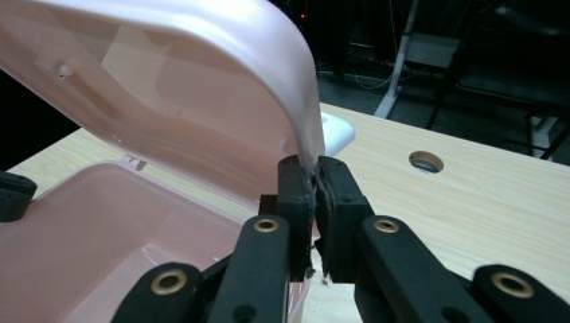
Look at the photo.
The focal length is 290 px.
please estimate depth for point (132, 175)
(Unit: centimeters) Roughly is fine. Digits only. 25
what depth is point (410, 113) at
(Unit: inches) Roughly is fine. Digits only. 64
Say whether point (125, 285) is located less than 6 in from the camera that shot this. no
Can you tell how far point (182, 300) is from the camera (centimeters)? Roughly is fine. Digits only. 5
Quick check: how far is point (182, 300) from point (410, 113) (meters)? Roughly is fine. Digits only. 1.75
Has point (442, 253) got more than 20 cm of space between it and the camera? yes
